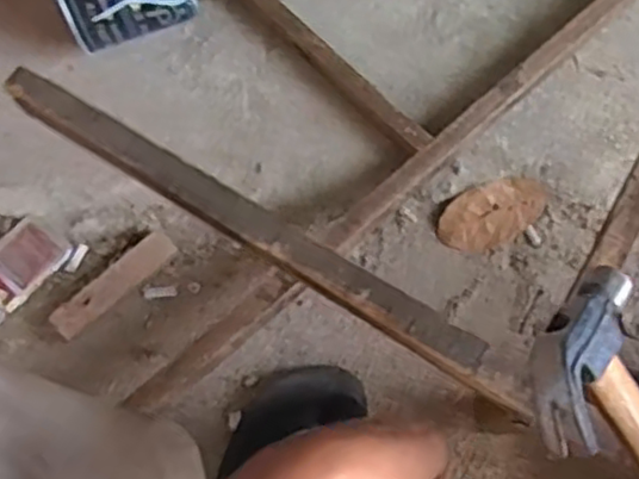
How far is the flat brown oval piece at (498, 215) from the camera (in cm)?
78.9
